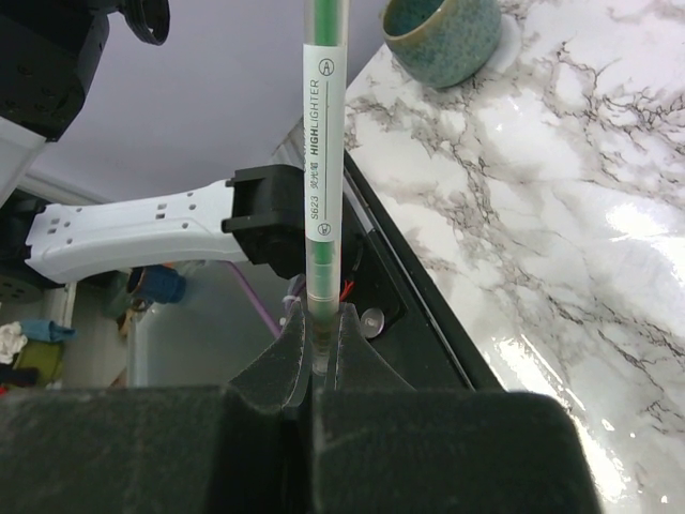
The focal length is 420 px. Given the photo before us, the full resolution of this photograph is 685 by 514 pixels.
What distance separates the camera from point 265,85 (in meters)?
0.597

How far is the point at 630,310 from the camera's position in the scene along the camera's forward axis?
26.5 cm

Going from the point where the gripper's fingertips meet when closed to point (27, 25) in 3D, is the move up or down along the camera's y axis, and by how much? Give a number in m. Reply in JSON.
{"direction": "up", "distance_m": 0.129}

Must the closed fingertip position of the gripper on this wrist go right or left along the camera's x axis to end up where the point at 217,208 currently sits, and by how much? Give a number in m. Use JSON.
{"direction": "left", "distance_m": 0.104}

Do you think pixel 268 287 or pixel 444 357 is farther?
pixel 268 287

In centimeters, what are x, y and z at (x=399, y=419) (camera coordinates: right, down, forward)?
(0.4, 1.2, 3.2)

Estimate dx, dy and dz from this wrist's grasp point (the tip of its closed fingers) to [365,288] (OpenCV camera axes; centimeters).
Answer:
(2.6, 1.0, 27.8)

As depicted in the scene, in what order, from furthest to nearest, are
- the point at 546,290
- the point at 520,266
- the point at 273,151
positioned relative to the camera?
1. the point at 273,151
2. the point at 520,266
3. the point at 546,290

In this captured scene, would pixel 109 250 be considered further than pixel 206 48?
No

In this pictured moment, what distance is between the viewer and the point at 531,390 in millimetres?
291

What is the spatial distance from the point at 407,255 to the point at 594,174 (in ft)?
0.565

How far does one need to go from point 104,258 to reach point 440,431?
41.1cm

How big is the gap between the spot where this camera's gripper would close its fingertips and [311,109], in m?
0.075

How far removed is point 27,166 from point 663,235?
42.0cm

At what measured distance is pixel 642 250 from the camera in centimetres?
27.1

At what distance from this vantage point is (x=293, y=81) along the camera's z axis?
0.606 meters

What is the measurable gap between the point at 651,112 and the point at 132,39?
0.549m

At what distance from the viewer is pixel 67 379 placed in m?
2.086

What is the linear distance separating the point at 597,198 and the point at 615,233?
31 mm

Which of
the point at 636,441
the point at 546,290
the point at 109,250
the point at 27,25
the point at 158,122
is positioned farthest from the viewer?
the point at 158,122

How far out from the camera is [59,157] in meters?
0.574

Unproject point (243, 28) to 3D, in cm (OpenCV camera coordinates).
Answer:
(-13.2, -29.8, 53.8)

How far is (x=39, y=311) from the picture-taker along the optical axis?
2020mm

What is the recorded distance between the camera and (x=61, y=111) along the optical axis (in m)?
0.235

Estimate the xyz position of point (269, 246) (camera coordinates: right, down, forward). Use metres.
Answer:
(-0.065, -0.011, 0.361)

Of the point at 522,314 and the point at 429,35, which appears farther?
the point at 429,35

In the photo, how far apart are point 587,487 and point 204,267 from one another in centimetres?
73.1
